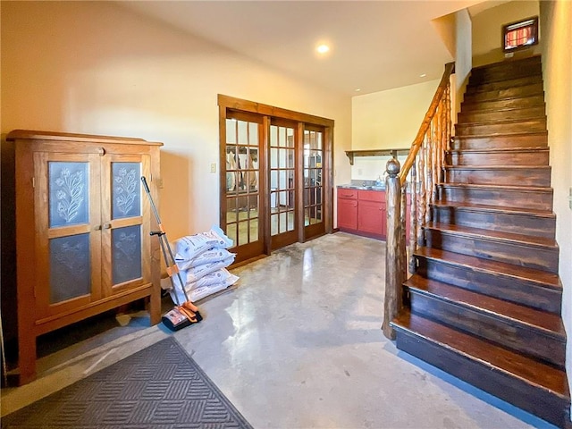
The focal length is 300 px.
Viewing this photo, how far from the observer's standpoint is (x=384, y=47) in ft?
11.5

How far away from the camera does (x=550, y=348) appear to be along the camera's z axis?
164 cm

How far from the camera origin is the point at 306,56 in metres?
3.74

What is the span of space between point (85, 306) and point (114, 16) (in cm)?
239

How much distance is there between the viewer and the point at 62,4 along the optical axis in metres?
2.30

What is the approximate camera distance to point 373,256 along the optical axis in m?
4.32

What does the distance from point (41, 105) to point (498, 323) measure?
3.42m

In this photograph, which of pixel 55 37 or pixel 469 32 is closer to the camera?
pixel 55 37

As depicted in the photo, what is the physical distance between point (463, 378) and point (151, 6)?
3630 mm

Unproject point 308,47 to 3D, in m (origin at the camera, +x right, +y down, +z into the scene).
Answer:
(0.26, -1.91, 3.48)

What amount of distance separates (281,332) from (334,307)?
0.63 metres

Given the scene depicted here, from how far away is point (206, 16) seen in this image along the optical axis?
9.10 feet

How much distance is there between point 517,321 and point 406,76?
3.97 m

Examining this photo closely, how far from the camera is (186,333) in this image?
7.75 ft

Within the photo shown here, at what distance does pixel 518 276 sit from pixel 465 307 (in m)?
0.38

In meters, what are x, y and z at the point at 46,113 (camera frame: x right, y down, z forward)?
(-1.78, -0.75, 2.25)

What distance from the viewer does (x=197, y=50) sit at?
10.7 feet

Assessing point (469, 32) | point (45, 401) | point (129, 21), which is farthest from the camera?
point (469, 32)

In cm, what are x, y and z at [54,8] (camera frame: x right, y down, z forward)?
(-173, -154, 226)

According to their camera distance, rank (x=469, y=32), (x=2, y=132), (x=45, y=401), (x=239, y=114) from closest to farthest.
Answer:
(x=45, y=401) < (x=2, y=132) < (x=239, y=114) < (x=469, y=32)

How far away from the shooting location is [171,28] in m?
2.99

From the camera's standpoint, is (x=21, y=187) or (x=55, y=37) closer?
(x=21, y=187)

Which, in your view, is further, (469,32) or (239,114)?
(469,32)
